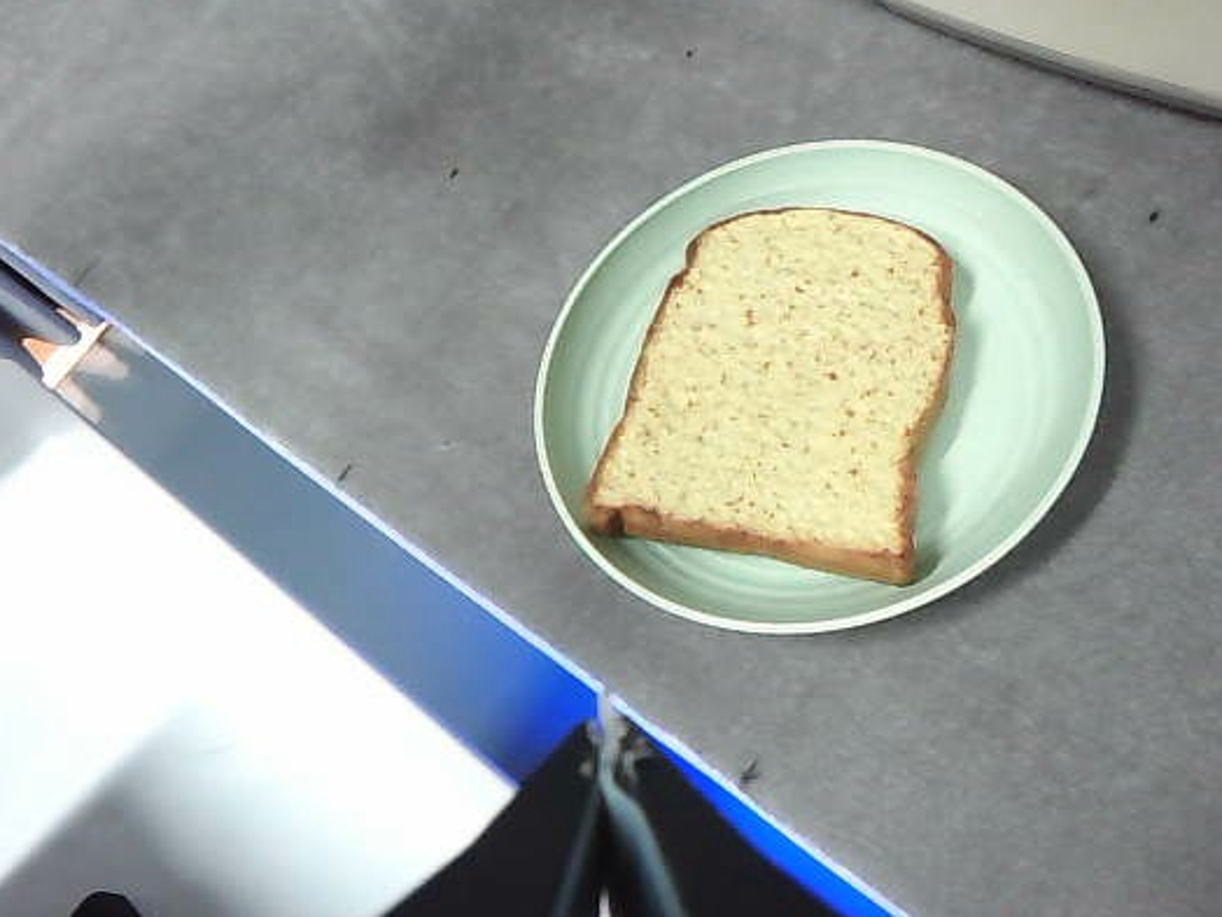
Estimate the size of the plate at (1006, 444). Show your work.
Actual size ≈ 19.7 cm
Edges: (540, 456), (1098, 317)
Apparent size = √((1098 - 540)² + (456 - 317)²) = 575 px
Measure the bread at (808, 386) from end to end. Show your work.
Actual size ≈ 11.0 cm
Edges: (640, 357), (939, 409)
Apparent size = √((939 - 640)² + (409 - 357)²) = 303 px
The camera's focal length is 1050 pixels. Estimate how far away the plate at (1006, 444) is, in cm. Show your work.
Distance = focal length × actual size / apparent size = 1050 × 19.7 / 575 = 36.0 cm
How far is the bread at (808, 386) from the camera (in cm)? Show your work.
Distance = focal length × actual size / apparent size = 1050 × 11.0 / 303 = 38.1 cm
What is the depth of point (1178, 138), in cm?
38.6
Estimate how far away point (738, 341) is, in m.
0.388
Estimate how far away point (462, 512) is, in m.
0.422
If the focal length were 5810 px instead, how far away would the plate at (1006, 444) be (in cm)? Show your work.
Distance = focal length × actual size / apparent size = 5810 × 19.7 / 575 = 199.1 cm
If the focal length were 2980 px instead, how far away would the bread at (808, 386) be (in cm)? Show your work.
Distance = focal length × actual size / apparent size = 2980 × 11.0 / 303 = 108.2 cm
